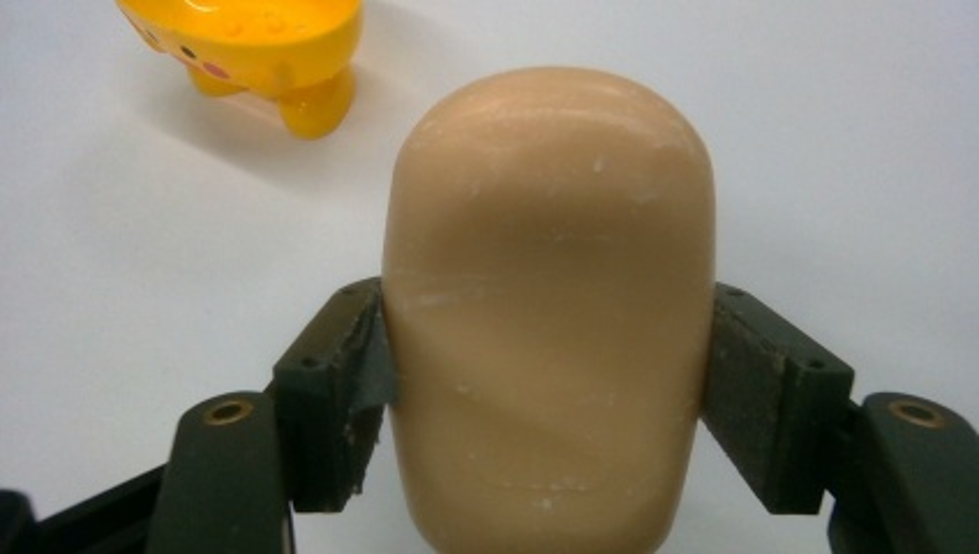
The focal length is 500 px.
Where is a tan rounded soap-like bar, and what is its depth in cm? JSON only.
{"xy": [548, 278], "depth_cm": 7.6}
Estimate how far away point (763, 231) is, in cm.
19.5
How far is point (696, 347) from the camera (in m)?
0.084
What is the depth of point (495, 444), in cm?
8.2
